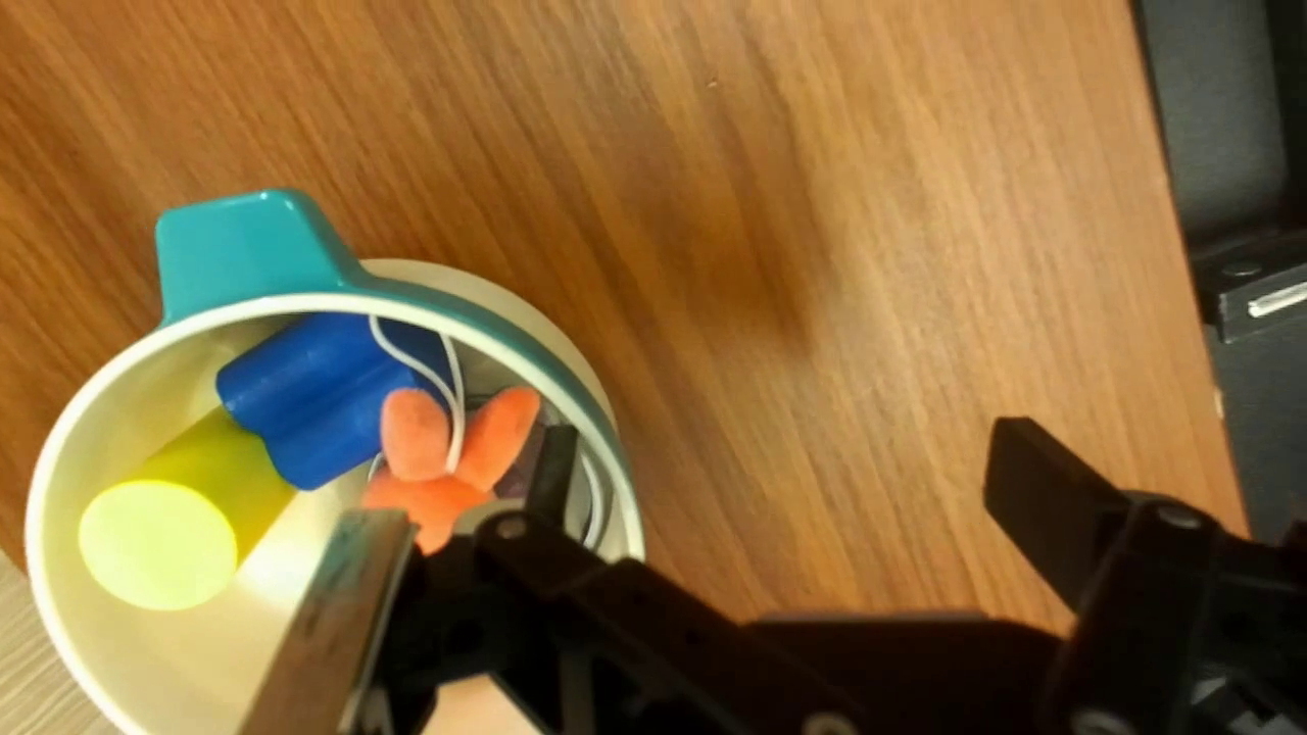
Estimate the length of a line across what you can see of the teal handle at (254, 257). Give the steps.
Actual span ≈ 1.9 cm
Edge pixels: (243, 194), (262, 296)
Apparent span = √((262 − 243)² + (296 − 194)²) = 104 px
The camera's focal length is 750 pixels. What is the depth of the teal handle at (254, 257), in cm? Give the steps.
Depth = focal length × actual span / apparent span = 750 × 1.9 / 104 = 13.7 cm
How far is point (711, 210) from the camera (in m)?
0.201
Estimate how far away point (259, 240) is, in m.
0.135
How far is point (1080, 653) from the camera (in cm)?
7.8
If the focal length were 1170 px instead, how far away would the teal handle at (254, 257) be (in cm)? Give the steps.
Depth = focal length × actual span / apparent span = 1170 × 1.9 / 104 = 21.4 cm
